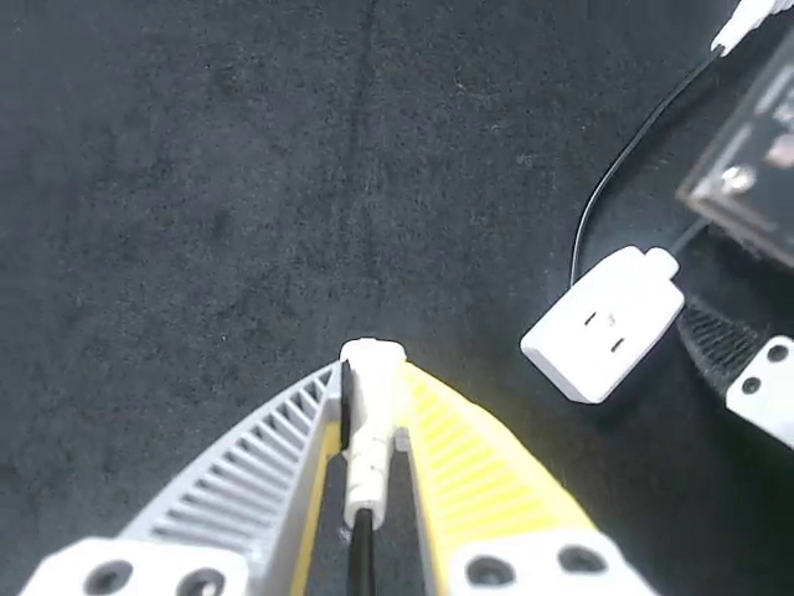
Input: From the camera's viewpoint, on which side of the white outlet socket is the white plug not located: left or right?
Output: Right.
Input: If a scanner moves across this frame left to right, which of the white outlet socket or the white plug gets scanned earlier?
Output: The white plug.
